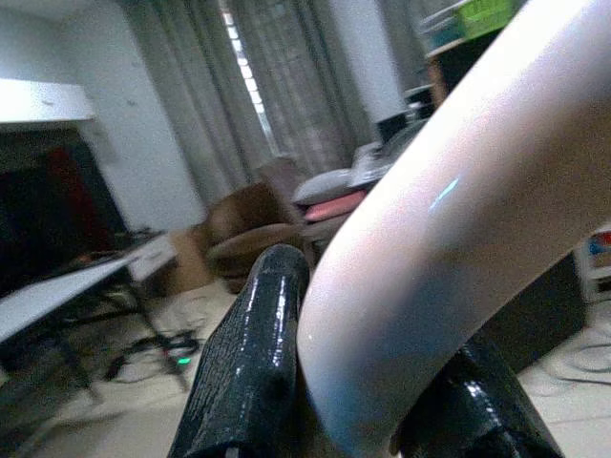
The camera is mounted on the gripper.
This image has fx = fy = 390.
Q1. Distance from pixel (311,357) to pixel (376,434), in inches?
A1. Somewhere around 0.7 in.

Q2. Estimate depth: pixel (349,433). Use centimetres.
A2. 6.0 cm, roughly.

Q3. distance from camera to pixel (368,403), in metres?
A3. Close to 0.059 m.

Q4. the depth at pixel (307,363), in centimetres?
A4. 6.0 cm.

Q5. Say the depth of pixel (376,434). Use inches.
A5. That's 2.5 in.

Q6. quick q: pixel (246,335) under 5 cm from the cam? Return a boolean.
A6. false

